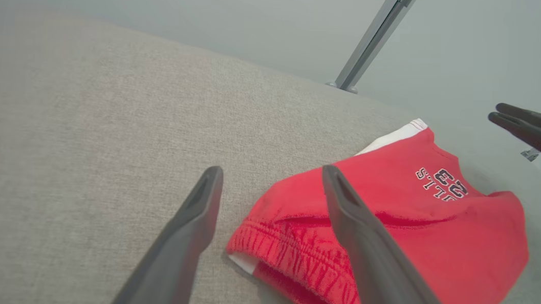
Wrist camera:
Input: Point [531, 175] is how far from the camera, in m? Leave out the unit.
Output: 0.439
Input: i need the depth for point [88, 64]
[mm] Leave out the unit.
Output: 216
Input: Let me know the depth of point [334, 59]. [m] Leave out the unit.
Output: 0.639
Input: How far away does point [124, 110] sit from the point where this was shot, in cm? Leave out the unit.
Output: 19.1
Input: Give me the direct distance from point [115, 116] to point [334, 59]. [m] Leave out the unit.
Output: 0.573
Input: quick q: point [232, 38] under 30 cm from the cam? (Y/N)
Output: N
